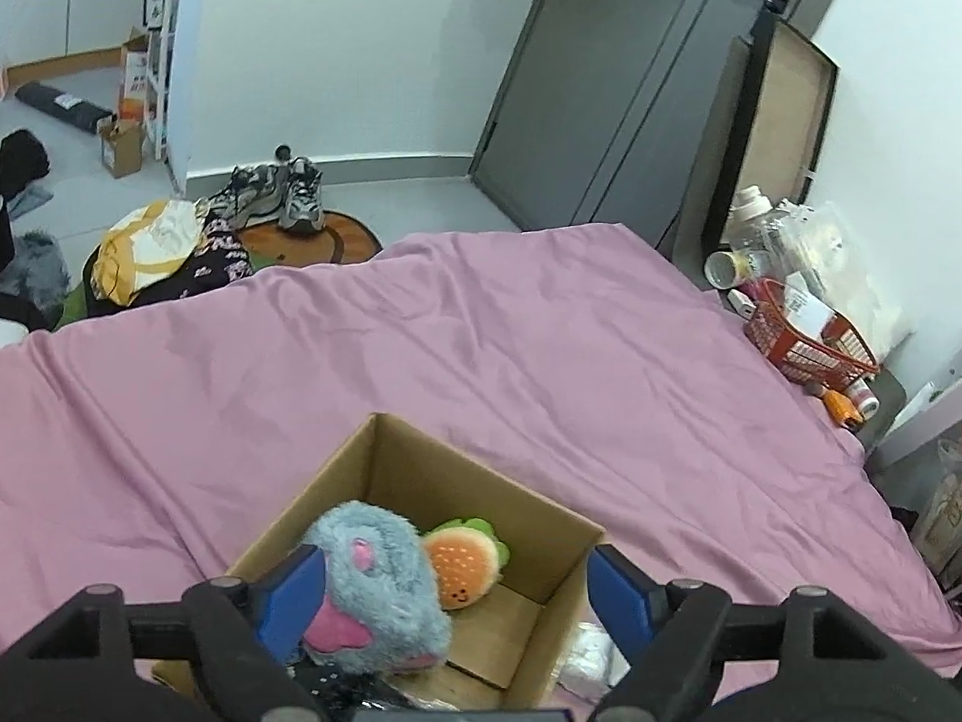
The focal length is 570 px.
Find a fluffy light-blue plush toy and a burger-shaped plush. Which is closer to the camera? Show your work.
Fluffy light-blue plush toy: pixel (380, 618), depth ~ 24.5 cm
Burger-shaped plush: pixel (466, 552), depth ~ 31.8 cm
Comparison: 24.5 < 31.8
Closer to the camera: fluffy light-blue plush toy
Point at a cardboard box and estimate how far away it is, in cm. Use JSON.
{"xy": [124, 136], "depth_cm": 114.1}
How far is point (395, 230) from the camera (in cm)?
140.0
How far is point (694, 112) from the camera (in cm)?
105.8
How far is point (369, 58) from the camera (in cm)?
120.3
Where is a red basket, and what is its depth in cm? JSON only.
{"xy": [837, 361], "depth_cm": 66.0}
